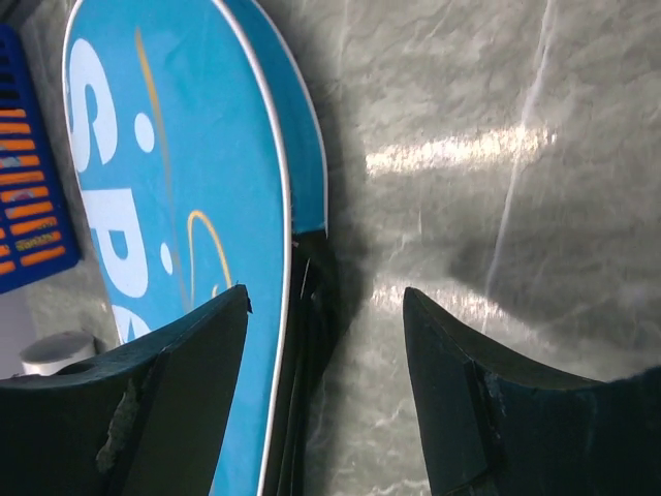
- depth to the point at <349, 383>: 8.1 inches
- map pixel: map not found
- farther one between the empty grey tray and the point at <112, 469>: not in the image
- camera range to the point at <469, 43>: 5.1 inches
